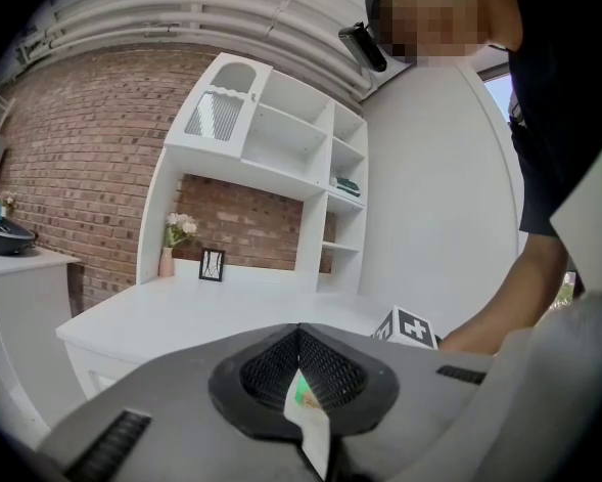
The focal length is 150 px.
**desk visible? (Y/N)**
Y

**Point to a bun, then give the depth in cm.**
I don't see any bun in this image.

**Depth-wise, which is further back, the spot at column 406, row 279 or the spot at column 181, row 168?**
the spot at column 406, row 279

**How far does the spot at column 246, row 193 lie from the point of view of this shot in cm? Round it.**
Close to 87 cm.

